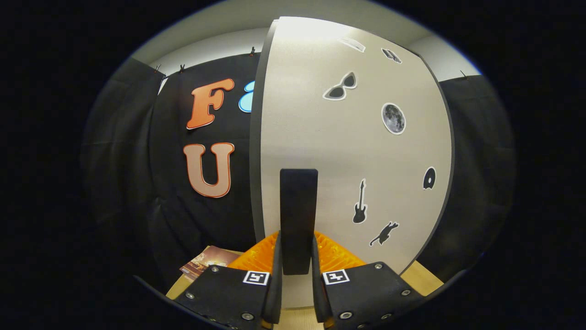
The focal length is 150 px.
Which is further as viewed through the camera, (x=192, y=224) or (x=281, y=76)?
(x=192, y=224)

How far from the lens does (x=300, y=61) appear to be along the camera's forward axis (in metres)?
0.143

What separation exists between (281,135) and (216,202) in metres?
0.690

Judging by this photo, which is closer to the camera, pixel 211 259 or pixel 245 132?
pixel 211 259

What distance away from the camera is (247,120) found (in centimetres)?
65.0

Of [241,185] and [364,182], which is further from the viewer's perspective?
[241,185]

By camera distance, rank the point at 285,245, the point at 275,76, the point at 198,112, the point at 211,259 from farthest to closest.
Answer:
the point at 198,112 > the point at 211,259 > the point at 275,76 > the point at 285,245

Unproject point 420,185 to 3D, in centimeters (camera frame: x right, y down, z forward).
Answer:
(18.8, 2.6, 17.2)

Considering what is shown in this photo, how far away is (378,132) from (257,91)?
0.512 feet

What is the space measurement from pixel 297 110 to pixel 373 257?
275mm

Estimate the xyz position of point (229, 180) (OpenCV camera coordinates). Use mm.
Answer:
(-327, 54, 669)

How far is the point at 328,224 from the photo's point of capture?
0.171m

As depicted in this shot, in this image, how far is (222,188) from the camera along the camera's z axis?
671mm

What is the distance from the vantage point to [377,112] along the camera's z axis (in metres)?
0.156

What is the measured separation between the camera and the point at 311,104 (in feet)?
0.502

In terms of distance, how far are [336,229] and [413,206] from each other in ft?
0.438

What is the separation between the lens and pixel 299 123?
156mm

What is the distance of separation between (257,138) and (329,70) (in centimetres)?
13.4

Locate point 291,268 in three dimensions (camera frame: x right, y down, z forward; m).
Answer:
(-0.006, 0.117, 0.125)

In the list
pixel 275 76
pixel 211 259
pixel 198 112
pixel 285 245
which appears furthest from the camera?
pixel 198 112

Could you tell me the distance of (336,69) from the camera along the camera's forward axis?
146mm

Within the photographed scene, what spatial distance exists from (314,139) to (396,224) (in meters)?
0.189

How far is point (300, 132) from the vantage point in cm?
15.7
